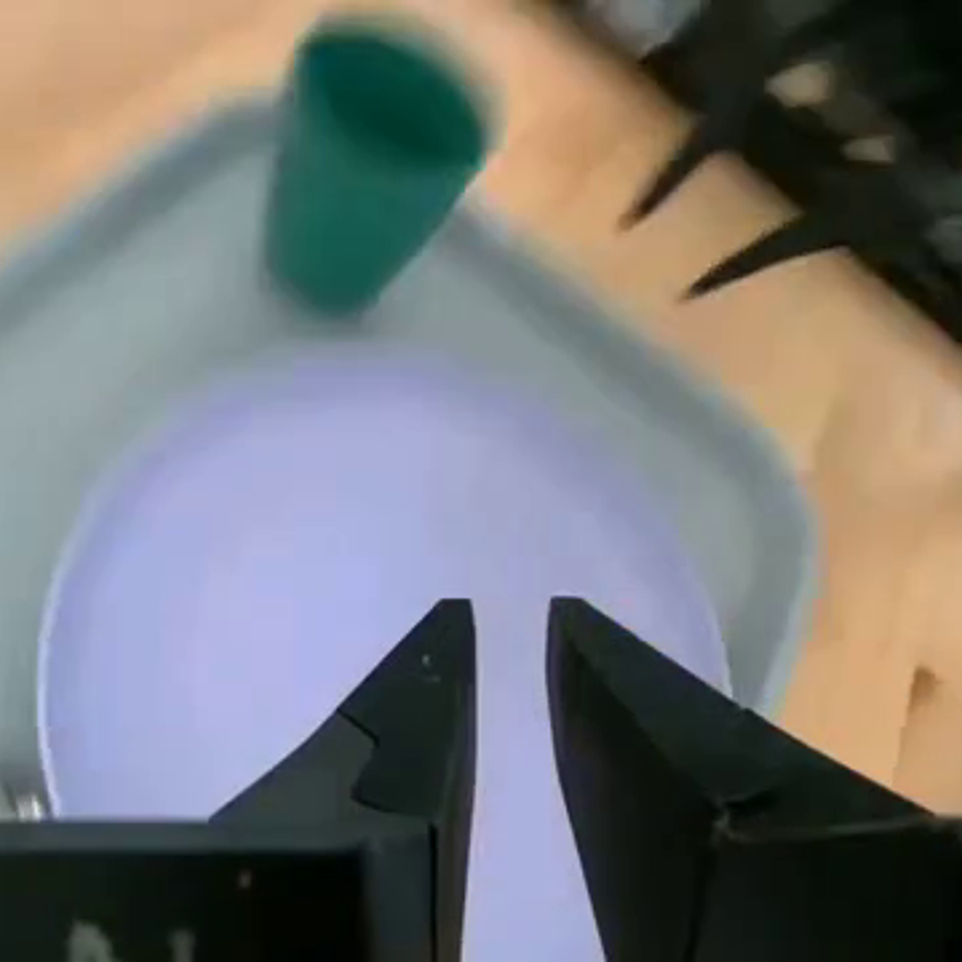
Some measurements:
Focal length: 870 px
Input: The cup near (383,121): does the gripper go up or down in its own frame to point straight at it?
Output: up
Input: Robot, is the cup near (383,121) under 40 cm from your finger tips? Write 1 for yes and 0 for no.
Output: 1
